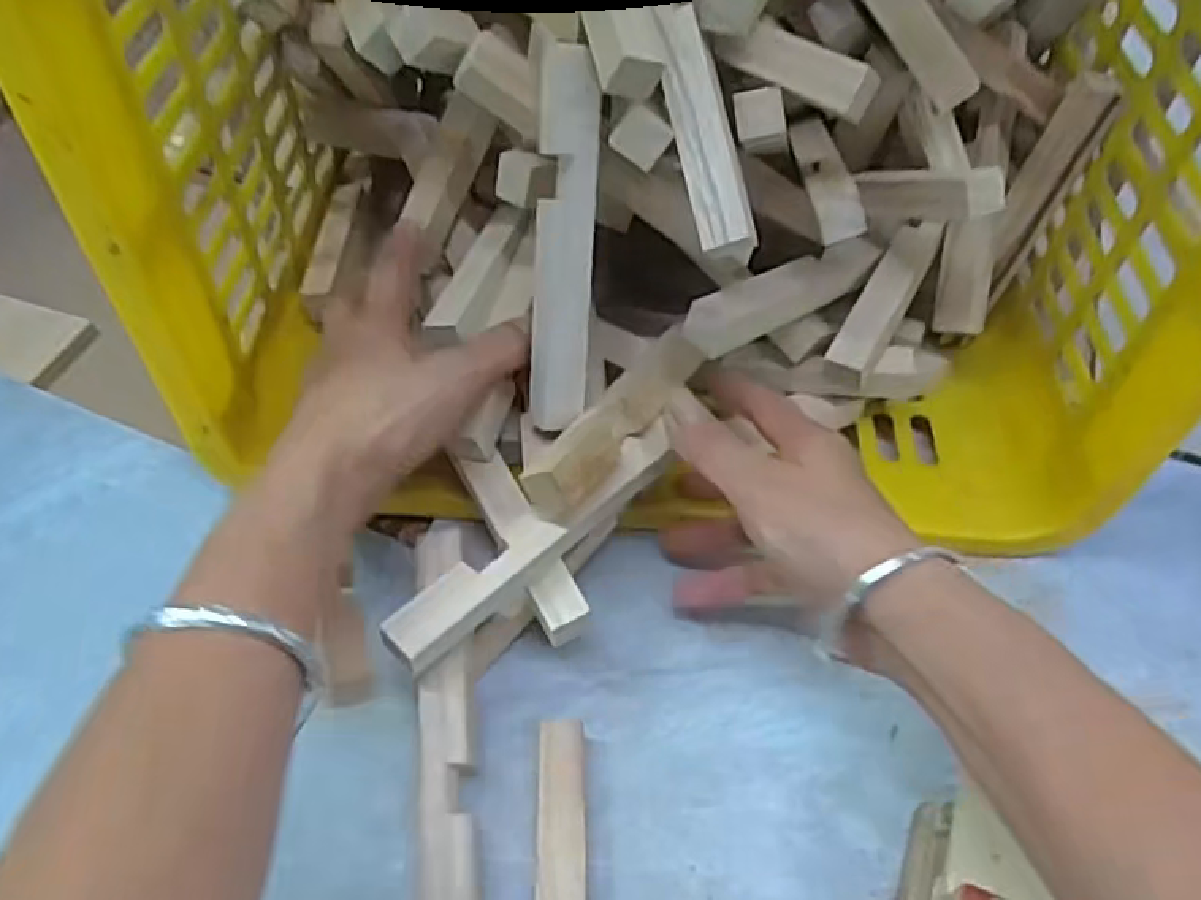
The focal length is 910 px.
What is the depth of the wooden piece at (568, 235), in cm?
36.7
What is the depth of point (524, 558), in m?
0.35
